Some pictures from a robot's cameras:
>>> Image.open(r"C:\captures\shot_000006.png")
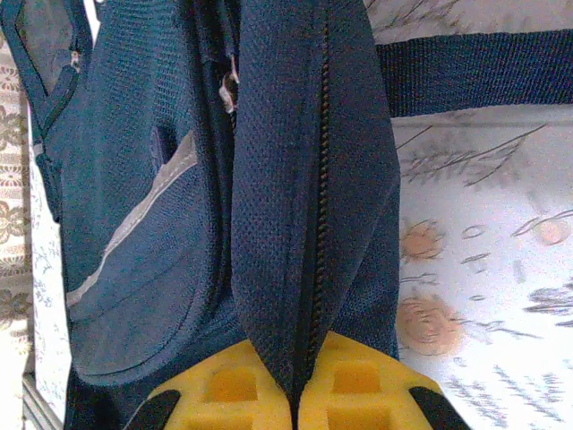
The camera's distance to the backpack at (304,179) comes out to 2.8 inches.
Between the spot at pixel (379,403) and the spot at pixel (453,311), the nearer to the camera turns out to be the spot at pixel (379,403).
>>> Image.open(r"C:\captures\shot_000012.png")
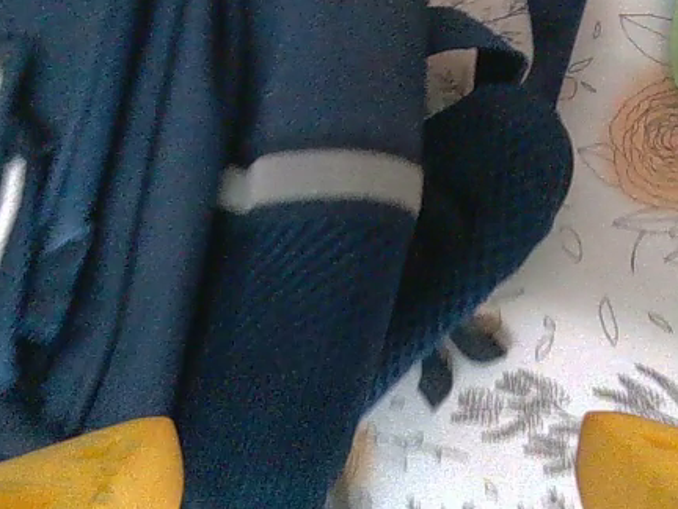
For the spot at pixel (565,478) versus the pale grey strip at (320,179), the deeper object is the spot at pixel (565,478).
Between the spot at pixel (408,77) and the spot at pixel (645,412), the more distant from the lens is the spot at pixel (645,412).
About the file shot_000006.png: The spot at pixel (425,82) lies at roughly 5.1 inches from the camera.
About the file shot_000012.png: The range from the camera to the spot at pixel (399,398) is 7.5 inches.
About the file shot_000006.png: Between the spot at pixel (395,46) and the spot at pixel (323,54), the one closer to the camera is the spot at pixel (323,54).
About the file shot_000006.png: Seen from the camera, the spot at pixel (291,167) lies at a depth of 2.8 inches.
